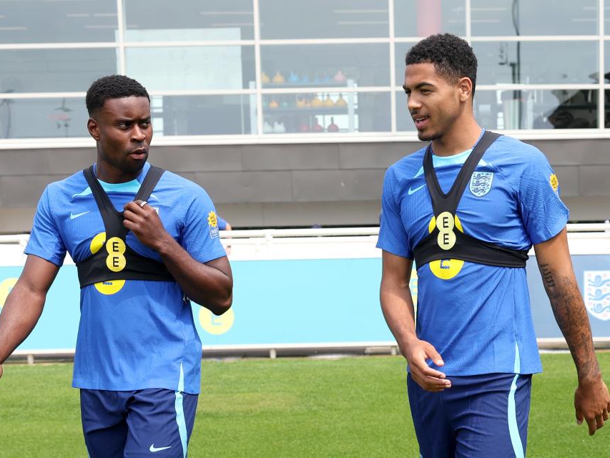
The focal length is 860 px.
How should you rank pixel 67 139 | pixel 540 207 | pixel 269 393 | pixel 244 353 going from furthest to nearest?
pixel 67 139
pixel 244 353
pixel 269 393
pixel 540 207

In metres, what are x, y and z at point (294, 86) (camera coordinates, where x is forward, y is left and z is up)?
(18.59, 0.23, 3.08)

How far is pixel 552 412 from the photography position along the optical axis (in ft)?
25.3

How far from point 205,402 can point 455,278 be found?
5681 millimetres

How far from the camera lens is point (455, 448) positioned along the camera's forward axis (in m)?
3.28

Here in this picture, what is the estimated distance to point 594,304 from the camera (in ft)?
35.7

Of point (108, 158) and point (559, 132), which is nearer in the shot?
point (108, 158)

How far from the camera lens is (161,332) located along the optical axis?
341 cm

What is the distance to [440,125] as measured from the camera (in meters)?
3.24

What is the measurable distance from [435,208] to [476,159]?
0.78 feet

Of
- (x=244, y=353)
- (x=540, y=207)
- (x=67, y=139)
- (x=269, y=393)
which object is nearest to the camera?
(x=540, y=207)

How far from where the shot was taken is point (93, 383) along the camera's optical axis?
11.1 feet

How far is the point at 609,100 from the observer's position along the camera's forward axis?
1877 cm

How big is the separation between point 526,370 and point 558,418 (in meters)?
4.66

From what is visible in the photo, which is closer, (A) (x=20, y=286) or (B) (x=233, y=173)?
(A) (x=20, y=286)

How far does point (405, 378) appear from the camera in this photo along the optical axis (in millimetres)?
9342

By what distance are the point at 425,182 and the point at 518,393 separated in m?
0.86

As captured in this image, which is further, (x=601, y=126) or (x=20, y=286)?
(x=601, y=126)

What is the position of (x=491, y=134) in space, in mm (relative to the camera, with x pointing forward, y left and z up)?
(3347, -724, 367)

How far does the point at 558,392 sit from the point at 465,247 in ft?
19.1

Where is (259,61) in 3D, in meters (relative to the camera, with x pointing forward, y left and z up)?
(18.57, 0.97, 3.62)

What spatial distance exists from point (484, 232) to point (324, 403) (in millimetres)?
5374

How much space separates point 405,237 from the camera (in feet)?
11.2
